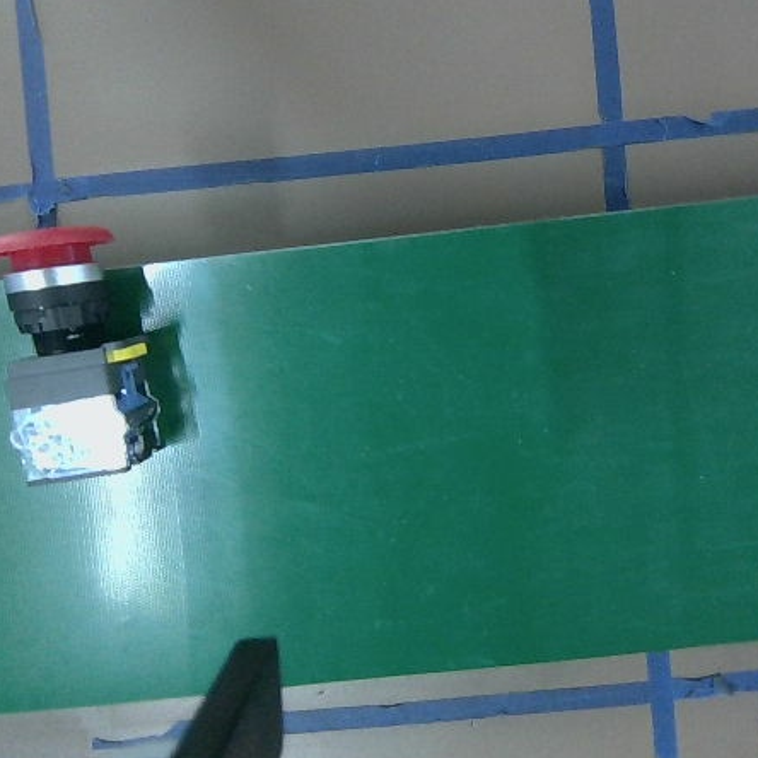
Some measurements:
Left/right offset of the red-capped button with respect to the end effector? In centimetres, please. That's 14.4 centimeters left.
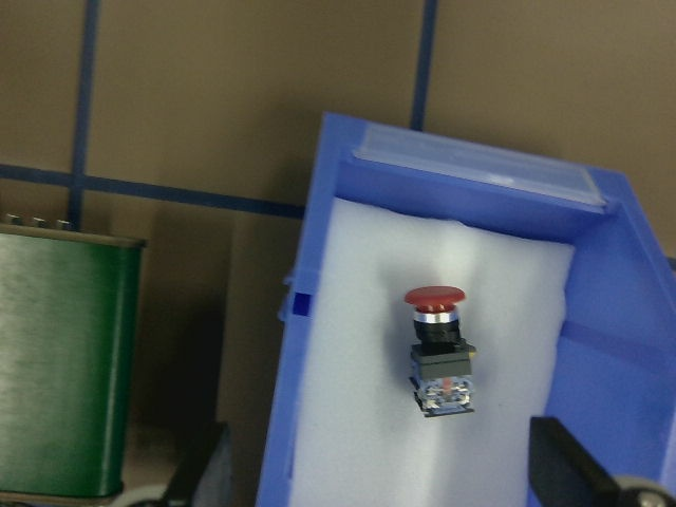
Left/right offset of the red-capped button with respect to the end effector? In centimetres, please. That's 4.3 centimeters right.
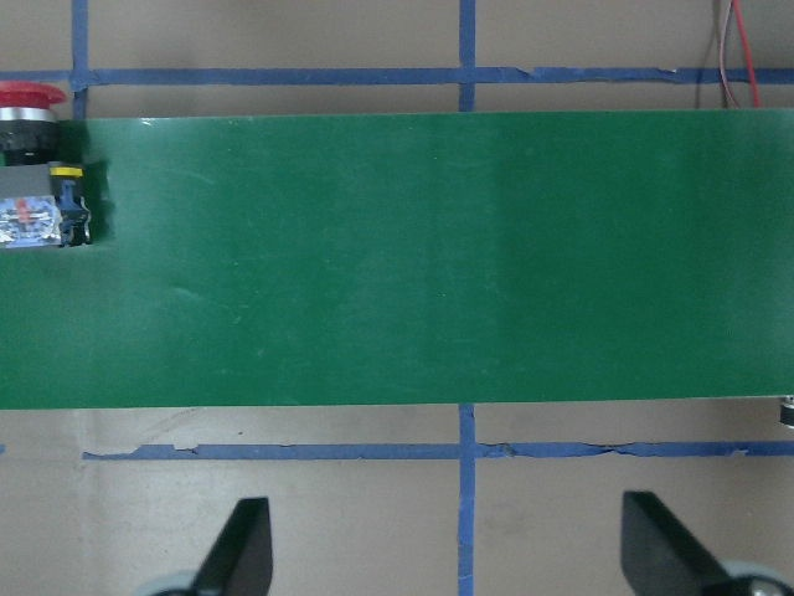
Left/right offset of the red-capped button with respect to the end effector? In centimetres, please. That's 20.8 centimeters left.
